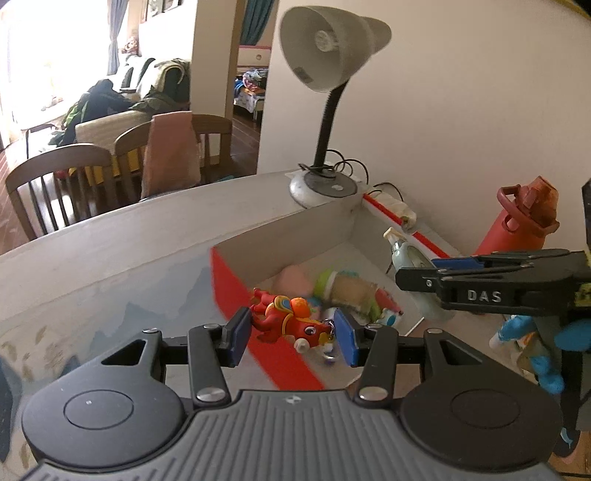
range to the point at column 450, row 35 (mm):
418
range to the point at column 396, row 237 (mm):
248
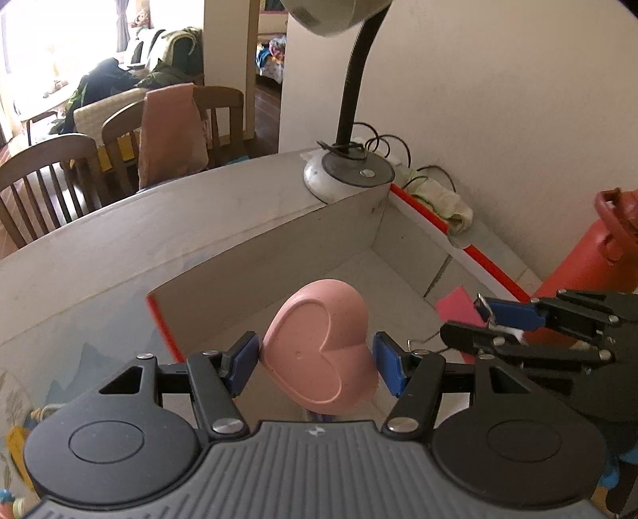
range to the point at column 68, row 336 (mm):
260
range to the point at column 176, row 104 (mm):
706
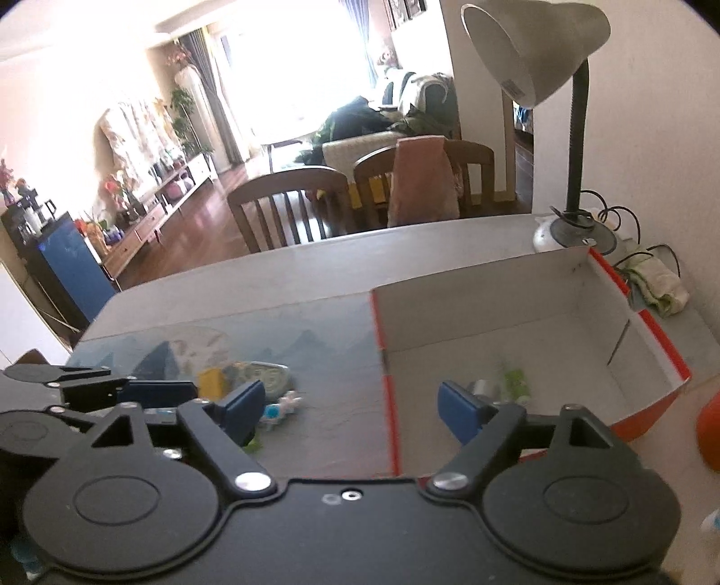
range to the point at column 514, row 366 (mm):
359
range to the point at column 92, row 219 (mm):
2338
